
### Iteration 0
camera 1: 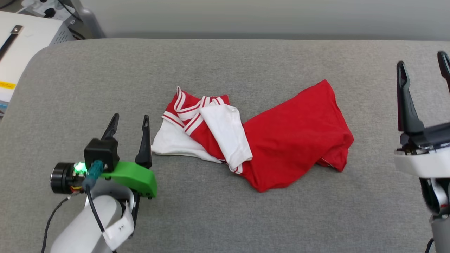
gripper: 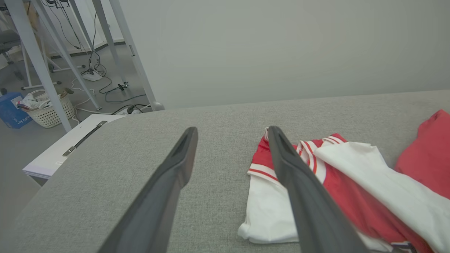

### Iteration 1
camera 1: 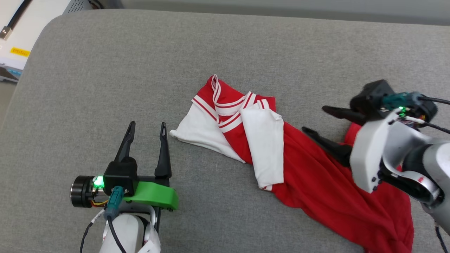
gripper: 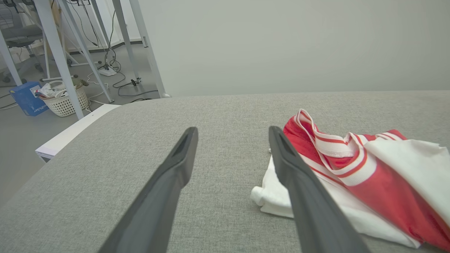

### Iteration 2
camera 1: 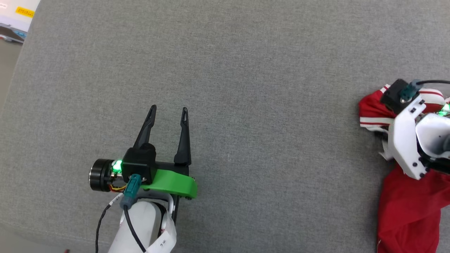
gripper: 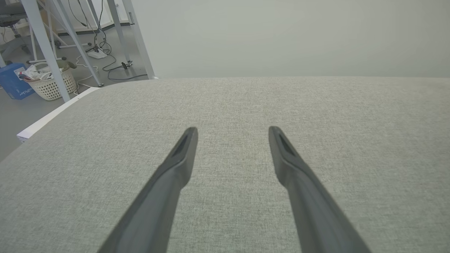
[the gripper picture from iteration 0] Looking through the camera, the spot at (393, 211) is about 149 mm away.
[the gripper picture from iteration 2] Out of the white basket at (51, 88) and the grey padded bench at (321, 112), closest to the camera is the grey padded bench.
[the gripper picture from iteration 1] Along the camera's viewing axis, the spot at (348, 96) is 359 mm out.
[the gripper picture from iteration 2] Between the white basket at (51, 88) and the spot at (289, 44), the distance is 1308 mm.
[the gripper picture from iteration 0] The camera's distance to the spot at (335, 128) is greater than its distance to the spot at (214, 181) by 52 mm.
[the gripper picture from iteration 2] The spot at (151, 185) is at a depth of 67 mm.
